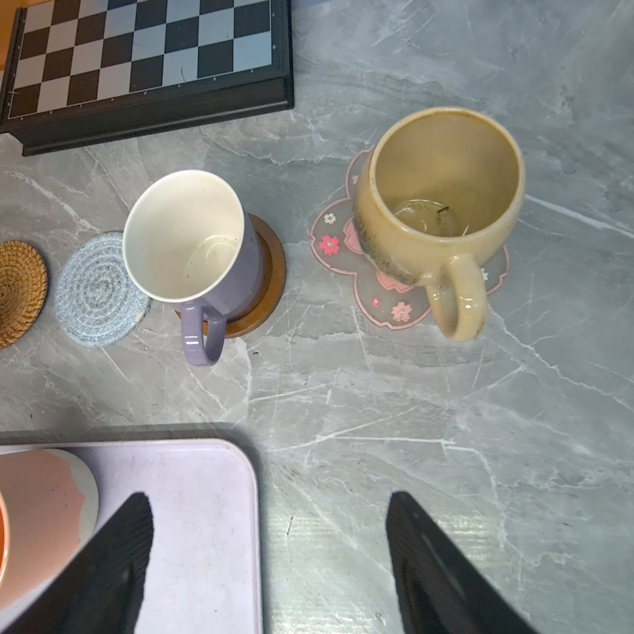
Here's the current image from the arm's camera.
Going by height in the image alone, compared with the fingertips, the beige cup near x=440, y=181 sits higher.
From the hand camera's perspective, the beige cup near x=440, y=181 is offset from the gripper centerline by 45 millimeters up.
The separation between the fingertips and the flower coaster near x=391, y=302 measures 224 millimeters.
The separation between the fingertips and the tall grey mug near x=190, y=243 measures 243 millimeters.
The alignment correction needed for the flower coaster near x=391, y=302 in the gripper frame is 102 millimeters right and 39 millimeters down.
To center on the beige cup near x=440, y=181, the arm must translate right.
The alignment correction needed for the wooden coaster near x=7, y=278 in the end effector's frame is 268 millimeters left and 55 millimeters down.
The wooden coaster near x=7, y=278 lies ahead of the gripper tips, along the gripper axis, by 285 millimeters.
